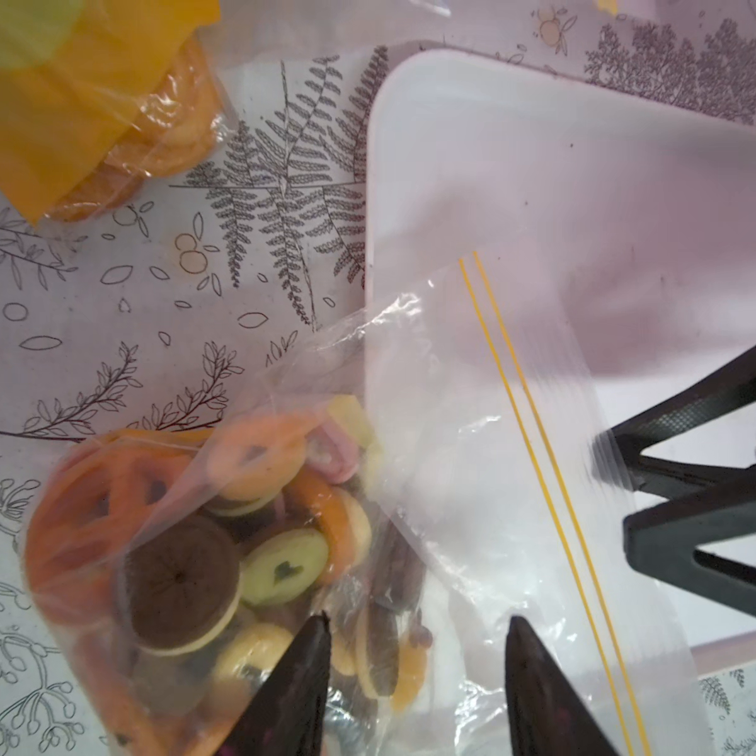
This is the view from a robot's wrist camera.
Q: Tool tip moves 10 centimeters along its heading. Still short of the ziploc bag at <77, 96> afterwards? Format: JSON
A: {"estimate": false}
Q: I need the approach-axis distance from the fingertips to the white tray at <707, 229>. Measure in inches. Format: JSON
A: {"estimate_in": 6.6}
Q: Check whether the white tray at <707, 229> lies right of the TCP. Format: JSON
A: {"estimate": true}
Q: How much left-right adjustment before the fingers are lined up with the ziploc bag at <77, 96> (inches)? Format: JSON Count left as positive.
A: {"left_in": 3.6}
